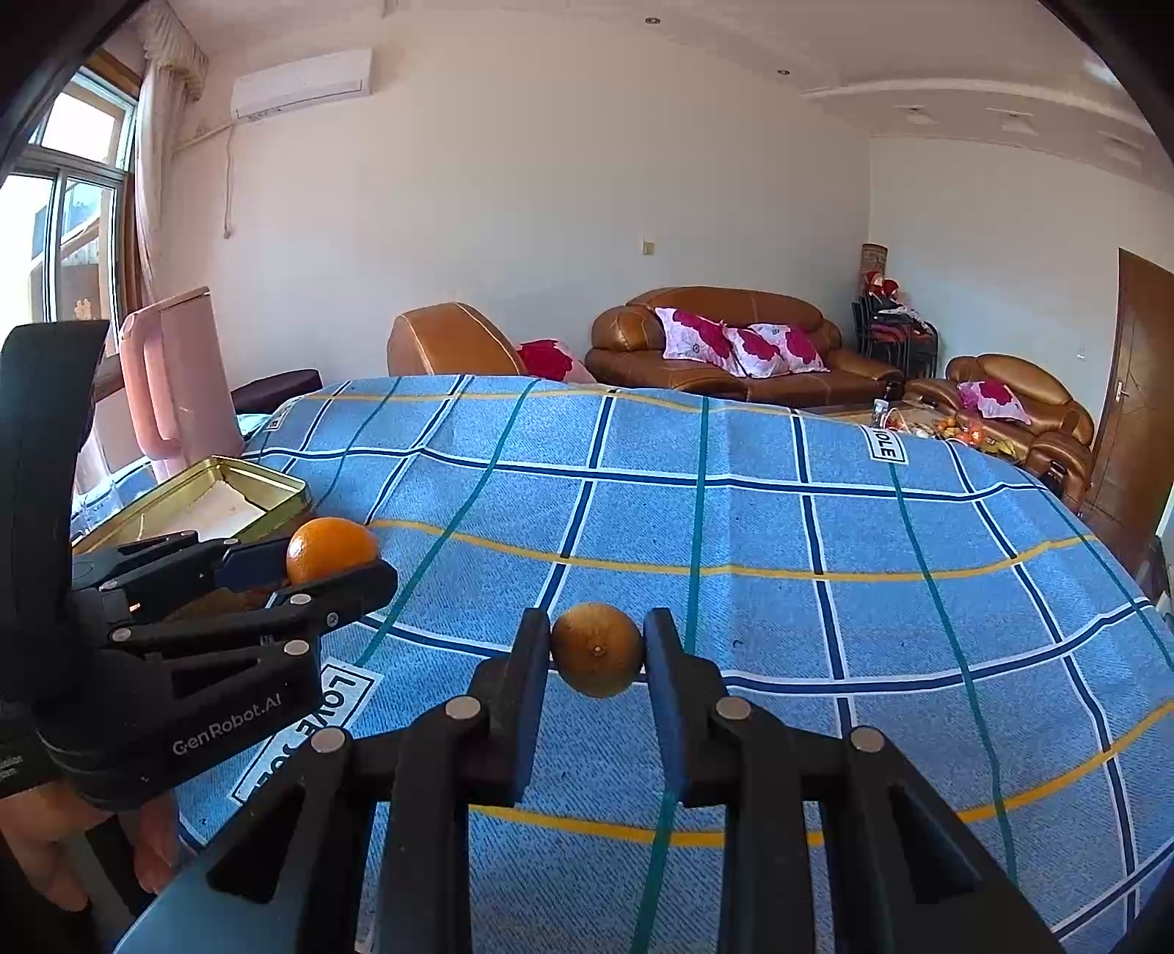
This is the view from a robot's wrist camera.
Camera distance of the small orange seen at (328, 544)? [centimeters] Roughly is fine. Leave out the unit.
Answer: 15
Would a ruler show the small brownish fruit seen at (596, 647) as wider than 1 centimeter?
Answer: yes
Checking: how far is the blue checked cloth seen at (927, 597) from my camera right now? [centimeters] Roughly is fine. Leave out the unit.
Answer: 21
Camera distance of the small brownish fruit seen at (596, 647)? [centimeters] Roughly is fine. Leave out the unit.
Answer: 11
